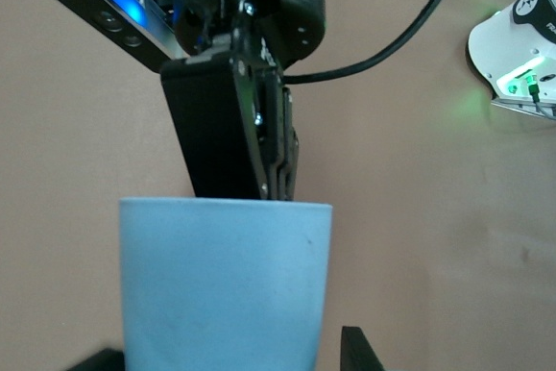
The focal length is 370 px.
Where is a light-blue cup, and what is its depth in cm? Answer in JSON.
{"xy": [225, 275], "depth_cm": 10.9}
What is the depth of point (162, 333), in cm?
11.4
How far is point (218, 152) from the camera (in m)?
0.139
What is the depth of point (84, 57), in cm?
51.9
